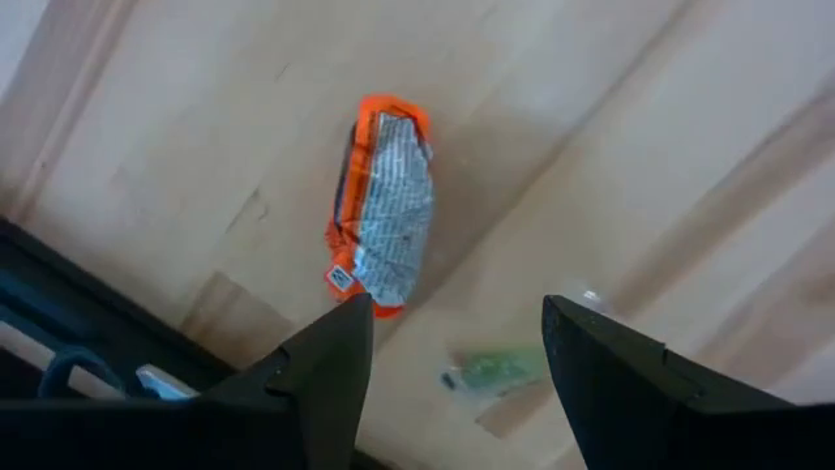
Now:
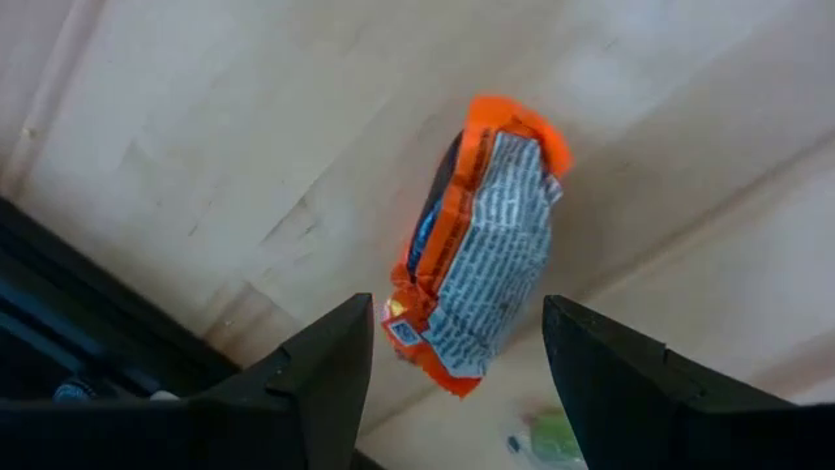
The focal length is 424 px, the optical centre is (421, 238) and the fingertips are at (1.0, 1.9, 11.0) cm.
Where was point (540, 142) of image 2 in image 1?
[413, 120]
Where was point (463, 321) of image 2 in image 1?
[378, 253]
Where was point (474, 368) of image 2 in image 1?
[395, 296]
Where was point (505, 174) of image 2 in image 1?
[392, 143]
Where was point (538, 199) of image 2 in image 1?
[418, 158]
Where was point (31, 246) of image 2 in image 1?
[34, 257]
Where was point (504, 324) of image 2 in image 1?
[411, 255]
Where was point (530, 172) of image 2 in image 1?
[410, 141]
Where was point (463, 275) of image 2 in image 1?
[372, 215]
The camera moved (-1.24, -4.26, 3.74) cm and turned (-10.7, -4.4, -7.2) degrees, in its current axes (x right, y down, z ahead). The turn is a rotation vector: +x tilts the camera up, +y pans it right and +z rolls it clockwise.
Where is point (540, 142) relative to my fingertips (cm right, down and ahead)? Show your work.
Match in image 1: (413, 120)
Lens distortion: small
Corrected for the turn = (413, 120) rotated by (10.7, 4.4, 7.2) degrees = (467, 31)
Shift in y = 31 - 142 = -111 px
Pixels from centre = 31 - 238 = -207 px
Depth = (focal length × move down - pixels from centre × move ahead) / shift = (424 × (-4.26) - (-207) × 3.74) / (-111) = (-1806.24 - (-774.18)) / (-111) = -1032.06 / (-111) = 9.3 cm
Right of the camera = (x - centre x) × depth / focal length = (540 - 421) × 9.3 / 424 = 2.6 cm
Down from the camera = (y - centre y) × depth / focal length = (142 - 238) × 9.3 / 424 = -2.1 cm
Offset = (right, down, depth) - fingertips = (2.6, -2.1, 9.3) - (1.0, 1.9, 11.0) = (1.6, -4.0, -1.7) cm
Between the fingers? no
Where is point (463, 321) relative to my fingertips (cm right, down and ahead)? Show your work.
Match in image 1: (378, 253)
Lens distortion: small
Corrected for the turn = (378, 253) rotated by (10.7, 4.4, 7.2) degrees = (414, 170)
Shift in y = 170 - 321 = -151 px
Pixels from centre = 170 - 238 = -68 px
Depth = (focal length × move down - pixels from centre × move ahead) / shift = (424 × (-4.26) - (-68) × 3.74) / (-151) = (-1806.24 - (-254.32)) / (-151) = -1551.92 / (-151) = 10.3 cm
Right of the camera = (x - centre x) × depth / focal length = (463 - 421) × 10.3 / 424 = 1.0 cm
Down from the camera = (y - centre y) × depth / focal length = (321 - 238) × 10.3 / 424 = 2.0 cm
Offset = (right, down, depth) - fingertips = (1.0, 2.0, 10.3) - (1.0, 1.9, 11.0) = (0.0, 0.1, -0.7) cm
Between the fingers? yes
